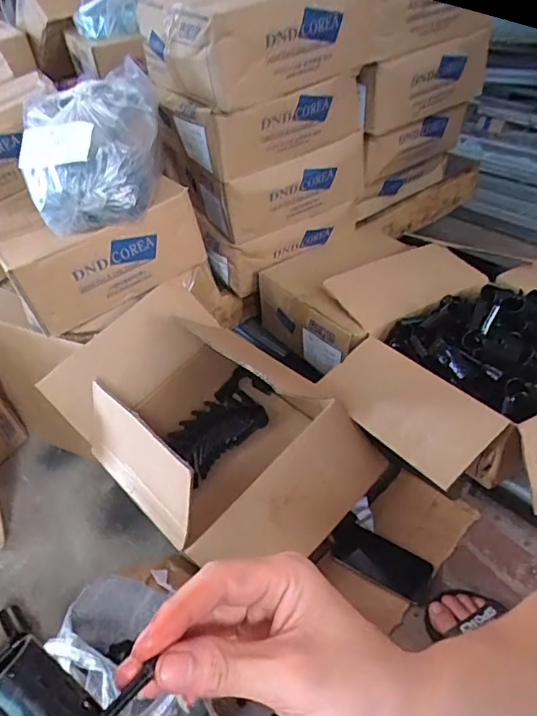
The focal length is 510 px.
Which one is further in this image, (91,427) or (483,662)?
(91,427)

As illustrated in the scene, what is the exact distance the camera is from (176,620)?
229 millimetres

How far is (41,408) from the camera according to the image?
1.056 m

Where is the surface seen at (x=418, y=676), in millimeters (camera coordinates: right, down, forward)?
(71, 151, 244)

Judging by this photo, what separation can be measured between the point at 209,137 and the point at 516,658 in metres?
0.878

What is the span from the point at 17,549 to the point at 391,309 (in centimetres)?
85.5

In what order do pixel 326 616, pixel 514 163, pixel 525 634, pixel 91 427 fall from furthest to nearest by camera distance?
pixel 514 163 → pixel 91 427 → pixel 525 634 → pixel 326 616

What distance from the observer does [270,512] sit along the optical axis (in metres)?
0.742

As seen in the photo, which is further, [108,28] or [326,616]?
[108,28]

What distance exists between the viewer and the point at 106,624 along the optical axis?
2.371 feet

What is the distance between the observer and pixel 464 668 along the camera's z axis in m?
0.260

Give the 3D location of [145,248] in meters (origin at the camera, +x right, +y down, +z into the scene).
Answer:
(-0.214, -0.191, 0.892)

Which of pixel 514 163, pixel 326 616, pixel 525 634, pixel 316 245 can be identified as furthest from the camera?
pixel 514 163

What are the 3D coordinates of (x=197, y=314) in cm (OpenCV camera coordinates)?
(-13.2, -8.1, 95.2)

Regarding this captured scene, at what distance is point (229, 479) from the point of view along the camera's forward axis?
3.003 feet

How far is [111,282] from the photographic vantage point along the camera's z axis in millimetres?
893

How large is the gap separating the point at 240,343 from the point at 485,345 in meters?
0.387

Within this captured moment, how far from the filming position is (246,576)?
24.8cm

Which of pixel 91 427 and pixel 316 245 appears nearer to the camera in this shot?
pixel 91 427

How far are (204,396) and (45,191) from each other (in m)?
0.447

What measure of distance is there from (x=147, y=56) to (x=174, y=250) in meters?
0.402

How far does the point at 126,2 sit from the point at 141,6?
0.593 metres

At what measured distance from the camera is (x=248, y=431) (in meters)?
0.941
